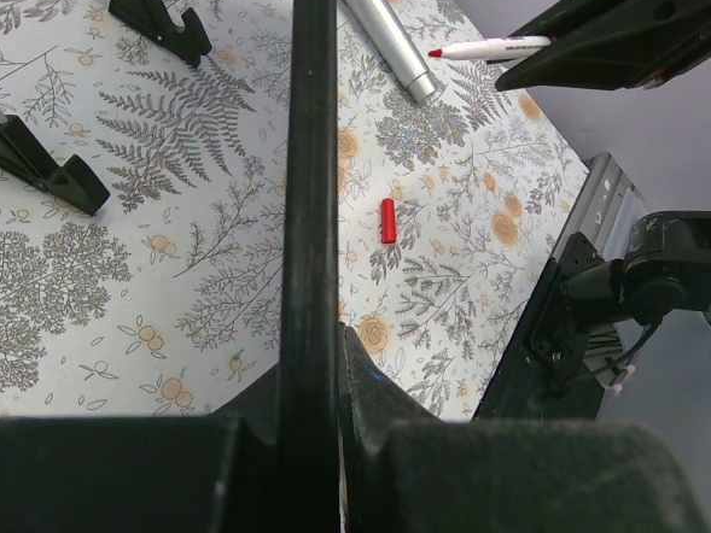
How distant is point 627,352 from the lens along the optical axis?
0.544m

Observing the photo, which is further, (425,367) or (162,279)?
(425,367)

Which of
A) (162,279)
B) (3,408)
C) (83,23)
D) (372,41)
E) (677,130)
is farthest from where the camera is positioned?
(677,130)

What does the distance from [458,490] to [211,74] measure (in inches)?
15.61

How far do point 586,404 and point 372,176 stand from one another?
317mm

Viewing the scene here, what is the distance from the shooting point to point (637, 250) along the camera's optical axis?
43.5 centimetres

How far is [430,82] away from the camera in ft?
1.592

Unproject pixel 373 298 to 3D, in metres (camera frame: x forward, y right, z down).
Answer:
(0.383, 0.014, 0.026)

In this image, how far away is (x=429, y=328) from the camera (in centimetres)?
40.5

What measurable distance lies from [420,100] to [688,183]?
0.440m

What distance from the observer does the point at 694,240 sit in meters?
0.410

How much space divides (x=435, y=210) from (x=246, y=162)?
0.190 meters

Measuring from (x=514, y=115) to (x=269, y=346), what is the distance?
17.79 inches

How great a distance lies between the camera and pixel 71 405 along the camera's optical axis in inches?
9.66

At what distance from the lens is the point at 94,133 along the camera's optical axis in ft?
0.992

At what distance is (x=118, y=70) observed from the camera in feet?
1.072

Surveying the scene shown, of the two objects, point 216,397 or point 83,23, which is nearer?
point 216,397

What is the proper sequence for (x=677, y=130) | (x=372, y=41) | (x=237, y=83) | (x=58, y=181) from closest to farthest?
(x=58, y=181)
(x=237, y=83)
(x=372, y=41)
(x=677, y=130)

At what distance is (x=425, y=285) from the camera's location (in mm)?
419

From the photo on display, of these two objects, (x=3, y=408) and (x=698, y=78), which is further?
(x=698, y=78)

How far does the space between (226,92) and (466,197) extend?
10.09 inches

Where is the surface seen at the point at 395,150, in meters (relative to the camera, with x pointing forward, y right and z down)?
(0.457, 0.038, -0.111)

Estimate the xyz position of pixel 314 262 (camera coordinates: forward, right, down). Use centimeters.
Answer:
(6.7, -0.6, -0.1)
